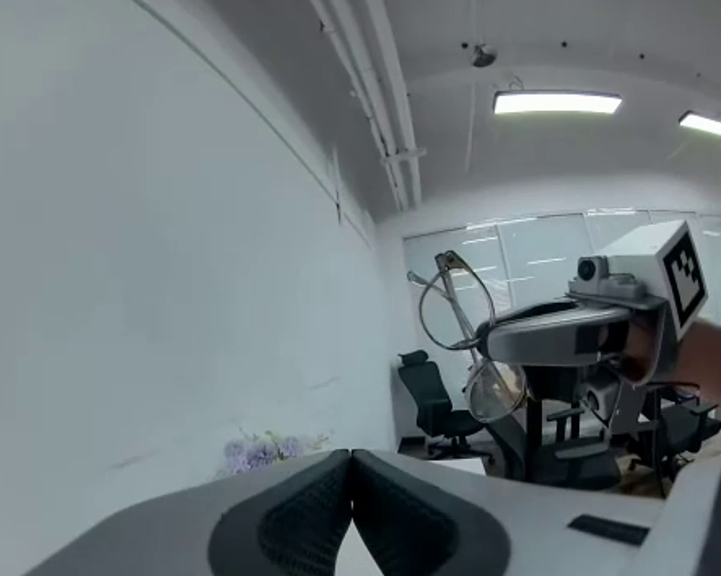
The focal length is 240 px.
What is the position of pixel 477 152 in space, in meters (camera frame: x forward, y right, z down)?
(2.573, 1.326, -1.590)

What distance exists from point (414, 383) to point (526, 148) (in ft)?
9.601

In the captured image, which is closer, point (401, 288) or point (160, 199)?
point (160, 199)

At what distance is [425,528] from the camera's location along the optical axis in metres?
0.046

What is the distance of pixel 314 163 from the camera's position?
133.1 centimetres

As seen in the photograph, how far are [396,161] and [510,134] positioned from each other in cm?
170.3

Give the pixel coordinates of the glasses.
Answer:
(464, 329)

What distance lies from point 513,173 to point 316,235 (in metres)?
2.548

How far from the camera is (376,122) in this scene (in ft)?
5.069

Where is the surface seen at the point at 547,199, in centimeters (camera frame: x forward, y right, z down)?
(235.3, 205.8, -105.1)

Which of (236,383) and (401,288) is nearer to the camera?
(236,383)

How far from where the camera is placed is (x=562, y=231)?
7.518ft

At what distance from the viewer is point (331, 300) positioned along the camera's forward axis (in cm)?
121.6

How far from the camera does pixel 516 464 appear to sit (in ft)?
2.710

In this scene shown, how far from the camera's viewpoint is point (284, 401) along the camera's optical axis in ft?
2.225

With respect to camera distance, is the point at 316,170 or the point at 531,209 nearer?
the point at 316,170

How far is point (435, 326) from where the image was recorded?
8.409 feet

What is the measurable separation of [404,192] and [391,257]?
0.694 m
